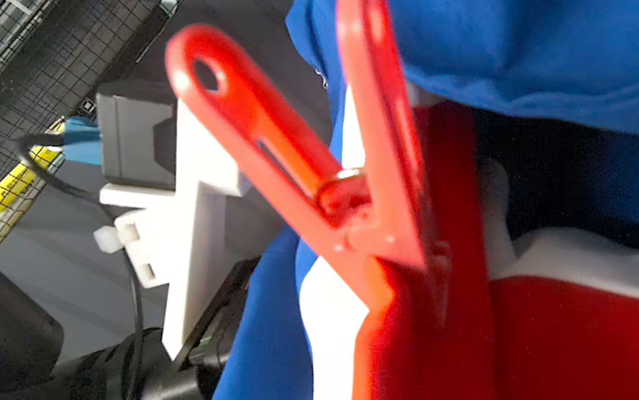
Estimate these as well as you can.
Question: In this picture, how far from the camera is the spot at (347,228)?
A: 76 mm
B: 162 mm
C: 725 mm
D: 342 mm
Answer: A: 76 mm

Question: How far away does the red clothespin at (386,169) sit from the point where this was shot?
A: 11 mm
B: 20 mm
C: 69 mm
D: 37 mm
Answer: C: 69 mm

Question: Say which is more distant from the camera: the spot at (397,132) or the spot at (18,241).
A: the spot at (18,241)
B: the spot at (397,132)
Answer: A: the spot at (18,241)

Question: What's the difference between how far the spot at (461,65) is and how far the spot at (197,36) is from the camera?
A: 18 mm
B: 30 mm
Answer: B: 30 mm

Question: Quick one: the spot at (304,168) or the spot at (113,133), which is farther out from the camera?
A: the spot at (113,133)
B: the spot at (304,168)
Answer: A: the spot at (113,133)

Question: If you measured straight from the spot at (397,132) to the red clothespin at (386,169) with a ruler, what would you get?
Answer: 5 mm

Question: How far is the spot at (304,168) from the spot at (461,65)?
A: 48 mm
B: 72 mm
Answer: A: 48 mm

